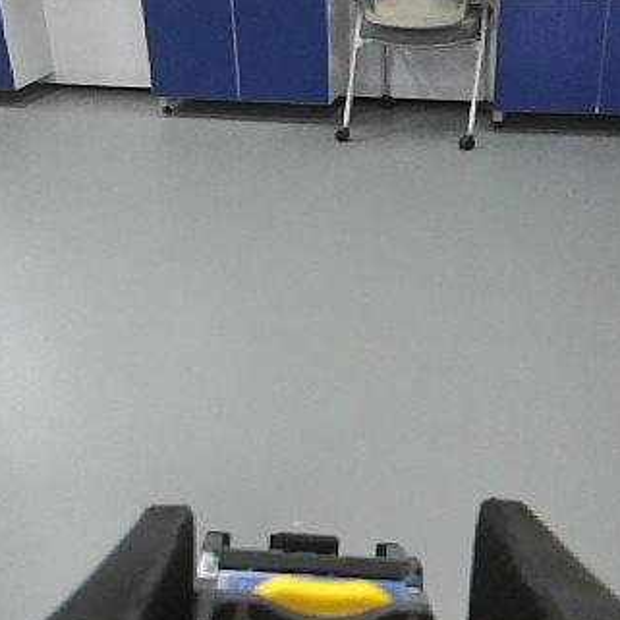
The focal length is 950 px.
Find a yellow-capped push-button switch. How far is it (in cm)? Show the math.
Pixel: (310, 597)
Endpoints: (257, 593), (390, 601)
Span in the image = √((390 - 257)² + (601 - 593)²) = 133 px
Physical span ≈ 1.5 cm
Distance = focal length · physical span / span in the image = 950 · 1.5 / 133 = 10.7 cm
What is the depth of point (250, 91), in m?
4.044
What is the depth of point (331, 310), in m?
2.470
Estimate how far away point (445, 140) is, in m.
3.759
